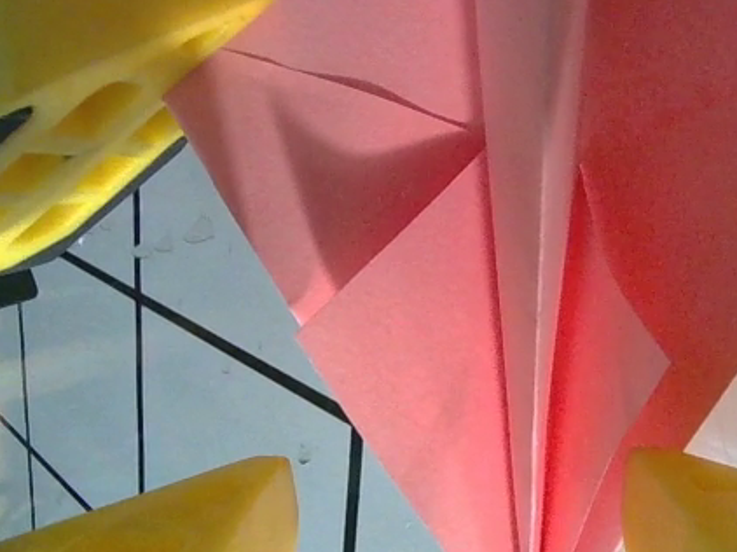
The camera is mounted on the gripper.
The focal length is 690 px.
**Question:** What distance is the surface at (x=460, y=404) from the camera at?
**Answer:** 10.7 cm.

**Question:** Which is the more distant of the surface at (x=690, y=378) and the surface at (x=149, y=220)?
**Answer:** The surface at (x=149, y=220).

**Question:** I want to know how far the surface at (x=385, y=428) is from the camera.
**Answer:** 11.4 cm.

